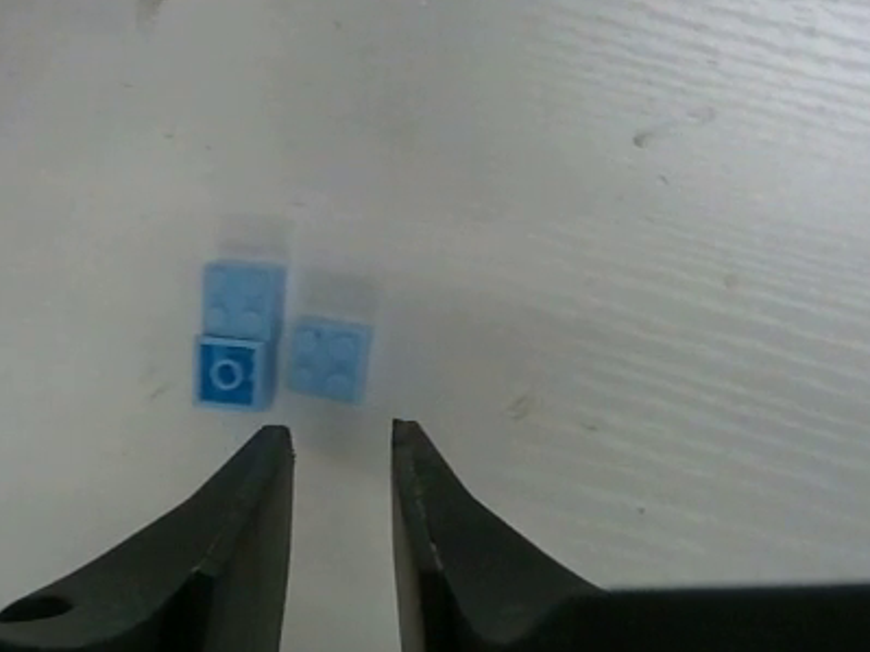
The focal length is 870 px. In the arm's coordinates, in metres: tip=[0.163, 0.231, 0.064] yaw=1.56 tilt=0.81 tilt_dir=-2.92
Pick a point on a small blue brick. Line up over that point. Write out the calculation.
Small blue brick: pixel (330, 347)
Spot straight below the gripper: (394, 400)
Gap right in the picture ≈ -0.010 m
Gap up in the picture ≈ 0.013 m
Picture right, in the arm's axes = (cos(yaw), sin(yaw)) = (cos(1.56), sin(1.56)) = (0.011, 1.000)
Picture up, in the arm's axes = (-sin(yaw), cos(yaw)) = (-1.000, 0.011)
Move = gap right × picture right + gap up × picture up = -0.010 × (0.011, 1.000) + 0.013 × (-1.000, 0.011) = (-0.013, -0.010) m
Goal = tip + move = (0.163, 0.231) + (-0.013, -0.010) = (0.150, 0.221) m
Length of the move = √((-0.013)² + (-0.010)²) = 0.016 m
Already lined up (within 0.02 m)? 0.016 < 0.02, so yes
